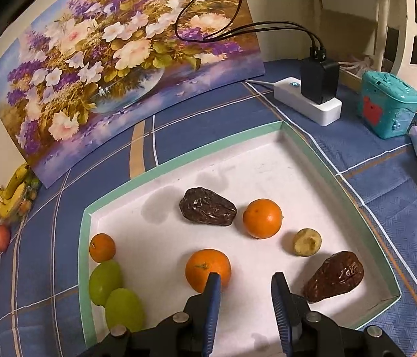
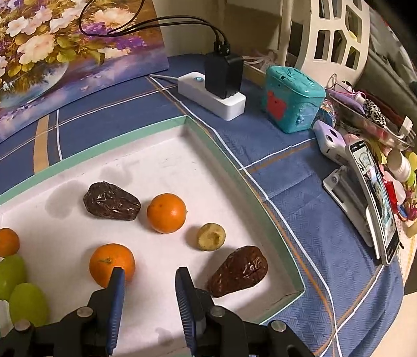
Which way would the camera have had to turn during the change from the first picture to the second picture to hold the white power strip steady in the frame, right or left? Left
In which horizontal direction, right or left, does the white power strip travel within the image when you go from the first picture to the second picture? Left
